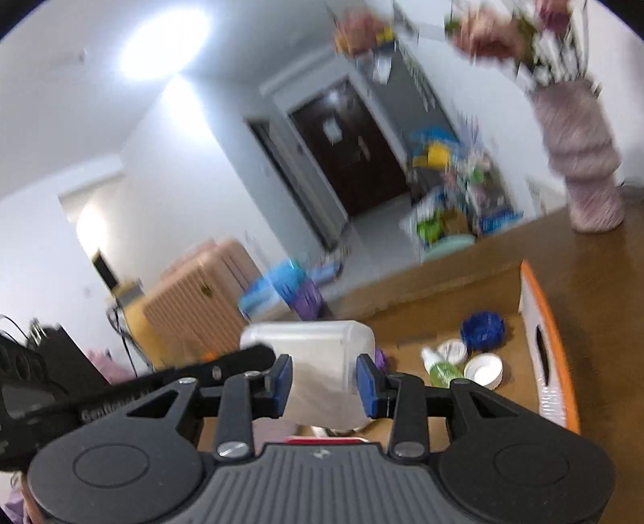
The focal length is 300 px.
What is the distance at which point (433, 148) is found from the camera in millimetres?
2218

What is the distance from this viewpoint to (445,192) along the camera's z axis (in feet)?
8.349

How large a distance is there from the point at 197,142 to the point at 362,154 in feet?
8.668

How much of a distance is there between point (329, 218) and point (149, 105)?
2.916 metres

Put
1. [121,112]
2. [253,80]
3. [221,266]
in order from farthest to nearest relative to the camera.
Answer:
[253,80] → [121,112] → [221,266]

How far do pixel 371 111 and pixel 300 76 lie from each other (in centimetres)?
125.3

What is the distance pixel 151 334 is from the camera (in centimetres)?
73.9

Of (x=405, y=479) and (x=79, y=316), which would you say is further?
(x=79, y=316)

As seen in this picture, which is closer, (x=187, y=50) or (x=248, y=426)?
(x=248, y=426)

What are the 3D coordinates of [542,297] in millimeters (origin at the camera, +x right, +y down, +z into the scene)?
(201, 6, 221)

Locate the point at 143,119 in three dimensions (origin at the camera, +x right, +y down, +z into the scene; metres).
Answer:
(-2.017, -1.921, 2.495)

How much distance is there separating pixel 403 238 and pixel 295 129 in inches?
105.62

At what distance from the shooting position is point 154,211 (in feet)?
9.919

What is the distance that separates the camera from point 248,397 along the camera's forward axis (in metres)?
0.080

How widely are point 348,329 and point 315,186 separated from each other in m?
4.469

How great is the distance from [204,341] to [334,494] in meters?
0.678

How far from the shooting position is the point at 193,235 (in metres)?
3.055

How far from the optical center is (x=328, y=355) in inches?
5.55

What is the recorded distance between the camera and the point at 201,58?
84.49 inches

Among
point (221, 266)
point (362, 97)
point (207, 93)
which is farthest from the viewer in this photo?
point (362, 97)

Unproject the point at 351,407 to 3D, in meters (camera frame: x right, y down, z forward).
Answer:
(0.013, 0.056, 0.136)

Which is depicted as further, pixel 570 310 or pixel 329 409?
pixel 570 310

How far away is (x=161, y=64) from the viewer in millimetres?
1819
